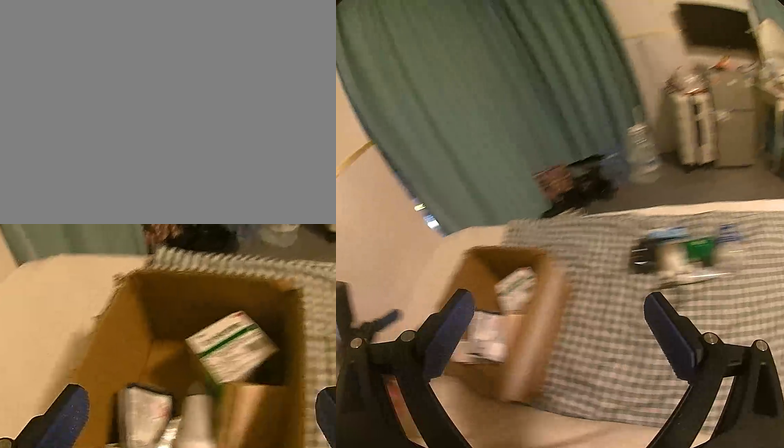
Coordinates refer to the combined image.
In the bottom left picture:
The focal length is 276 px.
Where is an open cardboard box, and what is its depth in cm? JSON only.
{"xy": [132, 316], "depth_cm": 35.4}
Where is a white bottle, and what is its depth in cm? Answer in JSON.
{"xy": [196, 432], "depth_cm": 27.6}
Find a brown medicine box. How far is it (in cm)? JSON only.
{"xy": [248, 427], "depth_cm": 27.2}
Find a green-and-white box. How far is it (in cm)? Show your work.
Position in the image: (233, 345)
Edges: (201, 367), (264, 333)
Span in pixels = √((264 - 201)² + (367 - 333)²) = 72 px
Actual span ≈ 8.6 cm
Distance = focal length · actual span / span in pixels = 276 · 8.6 / 72 = 33.0 cm
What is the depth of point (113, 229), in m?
1.16
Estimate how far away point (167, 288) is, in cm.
35.3
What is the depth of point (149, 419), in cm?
30.4
